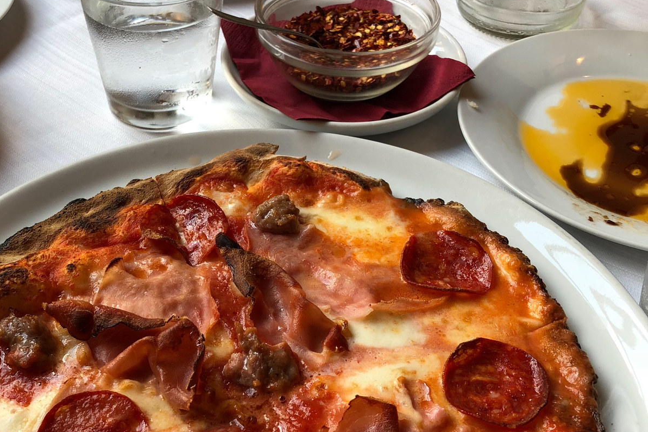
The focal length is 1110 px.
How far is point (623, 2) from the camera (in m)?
0.792
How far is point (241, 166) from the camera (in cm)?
62.5
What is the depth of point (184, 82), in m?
0.679
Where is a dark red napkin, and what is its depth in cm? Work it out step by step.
Location: (345, 112)
Edges: (236, 66), (469, 79)
Span in pixels = √((469 - 236)² + (79 - 66)²) = 233 px
True span ≈ 14.2 cm
Distance from the camera = focal length × true span / span in pixels = 1110 × 14.2 / 233 = 67.6 cm
